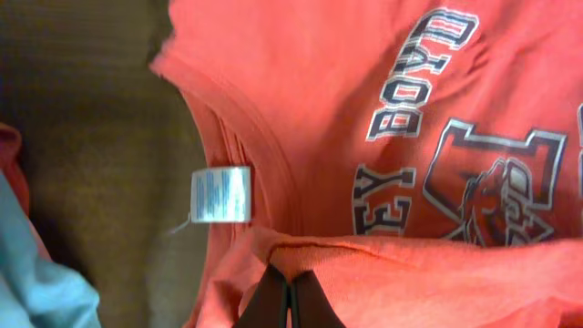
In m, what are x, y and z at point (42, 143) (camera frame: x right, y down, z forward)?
(-0.152, -0.013, 0.177)

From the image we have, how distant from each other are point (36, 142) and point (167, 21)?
0.357 feet

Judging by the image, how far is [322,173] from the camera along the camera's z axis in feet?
0.635

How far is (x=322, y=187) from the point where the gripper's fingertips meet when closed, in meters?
0.102

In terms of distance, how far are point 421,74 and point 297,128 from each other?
0.292ft

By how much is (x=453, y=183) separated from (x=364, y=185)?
0.199 ft

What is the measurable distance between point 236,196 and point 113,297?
0.095 m

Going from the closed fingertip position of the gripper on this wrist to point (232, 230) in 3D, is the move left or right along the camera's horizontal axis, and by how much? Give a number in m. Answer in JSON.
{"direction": "left", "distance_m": 0.036}

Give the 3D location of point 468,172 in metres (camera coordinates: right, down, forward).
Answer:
(0.119, 0.005, 0.199)

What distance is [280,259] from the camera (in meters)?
0.088

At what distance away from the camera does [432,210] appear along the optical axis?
19.5 cm

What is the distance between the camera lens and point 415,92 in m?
0.194

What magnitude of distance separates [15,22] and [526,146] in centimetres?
34.0

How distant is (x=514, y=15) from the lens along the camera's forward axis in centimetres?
20.7

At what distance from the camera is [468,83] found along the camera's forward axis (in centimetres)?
20.0

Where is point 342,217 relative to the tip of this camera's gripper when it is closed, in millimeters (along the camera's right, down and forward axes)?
(33, 0, 96)

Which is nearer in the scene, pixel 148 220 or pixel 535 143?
pixel 148 220

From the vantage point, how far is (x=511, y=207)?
19.9 cm

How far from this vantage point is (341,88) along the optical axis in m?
0.197

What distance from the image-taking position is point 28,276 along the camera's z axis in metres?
0.125

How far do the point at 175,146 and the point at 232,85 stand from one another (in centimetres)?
5.3

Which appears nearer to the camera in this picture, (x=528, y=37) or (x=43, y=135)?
(x=43, y=135)

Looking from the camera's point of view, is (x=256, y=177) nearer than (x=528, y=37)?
Yes

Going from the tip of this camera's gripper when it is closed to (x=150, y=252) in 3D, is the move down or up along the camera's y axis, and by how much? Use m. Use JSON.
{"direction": "down", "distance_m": 0.020}

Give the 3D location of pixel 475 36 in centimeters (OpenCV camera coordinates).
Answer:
(12.6, -8.8, 20.2)
